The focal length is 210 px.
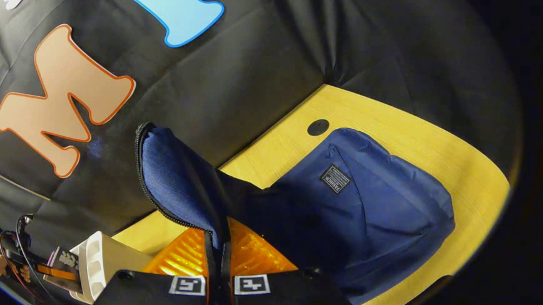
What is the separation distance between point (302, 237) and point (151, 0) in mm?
610

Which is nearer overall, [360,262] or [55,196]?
[360,262]

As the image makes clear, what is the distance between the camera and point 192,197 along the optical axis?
0.113 meters

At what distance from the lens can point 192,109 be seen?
0.450 metres

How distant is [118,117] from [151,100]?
0.315 ft

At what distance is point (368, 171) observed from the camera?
0.295 meters

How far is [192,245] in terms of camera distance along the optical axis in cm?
9.5

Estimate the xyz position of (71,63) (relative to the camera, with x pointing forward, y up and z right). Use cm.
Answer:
(22.8, 22.5, -42.9)

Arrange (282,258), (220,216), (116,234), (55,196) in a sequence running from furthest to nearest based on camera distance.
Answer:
(116,234) → (55,196) → (220,216) → (282,258)

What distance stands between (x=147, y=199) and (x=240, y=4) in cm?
71.4

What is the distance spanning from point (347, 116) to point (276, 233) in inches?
13.62

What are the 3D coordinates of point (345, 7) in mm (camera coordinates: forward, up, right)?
(440, 488, 276)

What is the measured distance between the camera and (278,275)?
7.3 cm

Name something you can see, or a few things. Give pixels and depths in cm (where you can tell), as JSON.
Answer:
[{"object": "table", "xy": [445, 155]}, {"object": "blue schoolbag", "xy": [370, 212], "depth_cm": 25.6}]

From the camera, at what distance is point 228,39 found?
1.308 feet

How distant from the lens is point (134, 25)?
28.1 cm

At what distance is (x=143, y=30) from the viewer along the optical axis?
29.7 centimetres

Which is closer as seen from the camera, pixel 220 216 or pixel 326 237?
pixel 220 216
